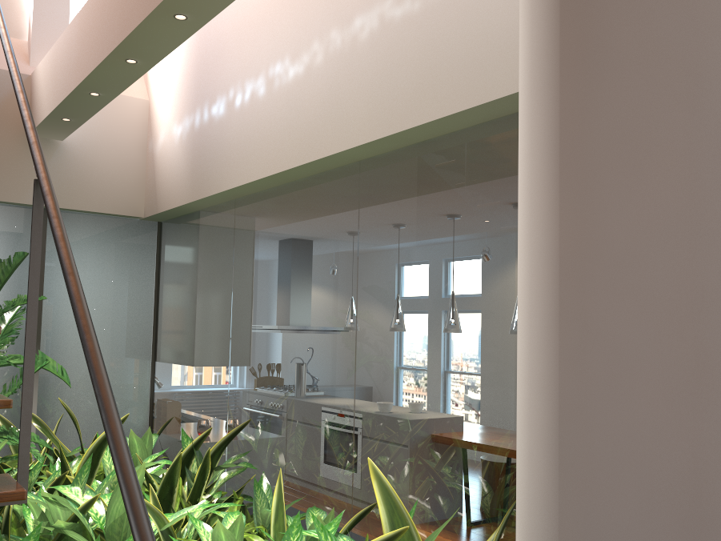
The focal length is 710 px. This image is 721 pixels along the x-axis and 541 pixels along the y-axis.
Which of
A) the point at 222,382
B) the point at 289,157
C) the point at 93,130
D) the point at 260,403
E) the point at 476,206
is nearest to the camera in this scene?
the point at 476,206

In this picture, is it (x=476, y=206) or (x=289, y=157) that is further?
(x=289, y=157)

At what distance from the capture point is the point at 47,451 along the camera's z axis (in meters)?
4.25

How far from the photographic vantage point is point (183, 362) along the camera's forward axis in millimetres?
4488

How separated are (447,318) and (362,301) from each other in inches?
20.8

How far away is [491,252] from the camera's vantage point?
95.3 inches

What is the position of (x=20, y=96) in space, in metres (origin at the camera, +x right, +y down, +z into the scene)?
(-0.87, -0.44, 1.80)

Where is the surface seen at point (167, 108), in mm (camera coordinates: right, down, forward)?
(-1256, -1055, 4612)

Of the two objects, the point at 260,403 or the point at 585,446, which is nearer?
the point at 585,446

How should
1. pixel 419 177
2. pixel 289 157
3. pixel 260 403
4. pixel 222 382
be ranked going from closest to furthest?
1. pixel 419 177
2. pixel 289 157
3. pixel 260 403
4. pixel 222 382

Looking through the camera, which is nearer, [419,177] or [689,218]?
[689,218]

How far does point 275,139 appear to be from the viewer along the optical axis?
3.40m

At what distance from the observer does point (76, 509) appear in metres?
2.50

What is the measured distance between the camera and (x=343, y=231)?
3144mm

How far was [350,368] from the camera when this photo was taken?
3.03 m

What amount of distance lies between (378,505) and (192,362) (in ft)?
8.63

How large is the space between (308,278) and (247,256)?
0.65 meters

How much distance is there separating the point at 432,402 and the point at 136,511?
5.81 ft

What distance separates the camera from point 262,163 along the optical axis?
3490mm

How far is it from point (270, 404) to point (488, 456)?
1490 millimetres

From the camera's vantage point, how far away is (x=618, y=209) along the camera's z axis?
0.95 m

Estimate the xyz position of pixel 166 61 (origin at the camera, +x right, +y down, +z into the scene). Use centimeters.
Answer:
(-129, -139, 469)

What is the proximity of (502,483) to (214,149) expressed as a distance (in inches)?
98.8
